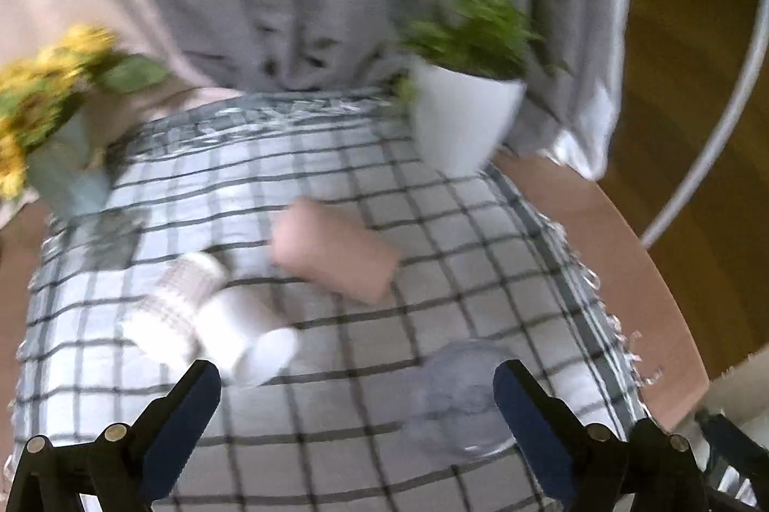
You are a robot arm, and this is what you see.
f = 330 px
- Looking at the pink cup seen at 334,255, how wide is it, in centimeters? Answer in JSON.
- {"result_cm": 6.5}
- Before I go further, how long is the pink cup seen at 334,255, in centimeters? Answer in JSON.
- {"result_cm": 11.3}
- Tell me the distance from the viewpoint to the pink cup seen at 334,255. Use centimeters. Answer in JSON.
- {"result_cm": 27.8}
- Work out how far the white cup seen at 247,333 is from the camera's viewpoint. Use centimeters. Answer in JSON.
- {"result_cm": 22.6}
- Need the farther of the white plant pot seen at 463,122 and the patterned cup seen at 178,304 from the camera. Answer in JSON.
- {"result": "white plant pot"}
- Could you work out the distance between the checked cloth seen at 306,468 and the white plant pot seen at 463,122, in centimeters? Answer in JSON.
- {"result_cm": 38.9}
